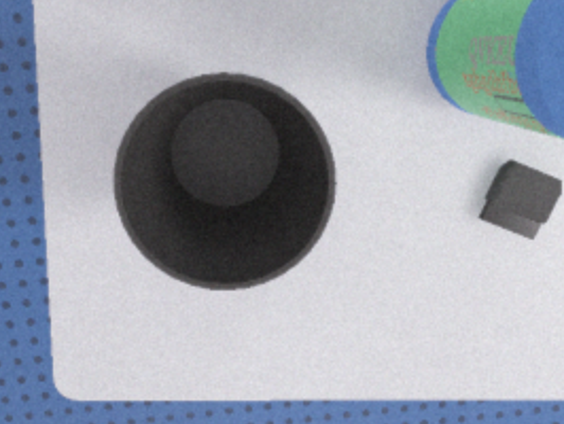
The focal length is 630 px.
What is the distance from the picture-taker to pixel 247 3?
30.9 cm

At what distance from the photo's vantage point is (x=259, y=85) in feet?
0.786

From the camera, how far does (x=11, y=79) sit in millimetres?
308

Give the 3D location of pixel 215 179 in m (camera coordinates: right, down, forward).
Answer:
(-0.035, -0.017, 0.326)

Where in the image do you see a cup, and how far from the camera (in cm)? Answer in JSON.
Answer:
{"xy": [225, 181], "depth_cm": 32.7}

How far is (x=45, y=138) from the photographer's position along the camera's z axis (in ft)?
1.039

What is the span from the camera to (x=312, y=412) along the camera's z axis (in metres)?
0.371

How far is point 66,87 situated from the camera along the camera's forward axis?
1.022 ft

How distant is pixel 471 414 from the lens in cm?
38.0

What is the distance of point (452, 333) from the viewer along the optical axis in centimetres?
36.5

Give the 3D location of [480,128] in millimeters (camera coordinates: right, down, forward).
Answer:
(104, -44, 336)

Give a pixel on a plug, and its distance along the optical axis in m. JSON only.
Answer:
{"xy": [520, 198], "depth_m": 0.338}
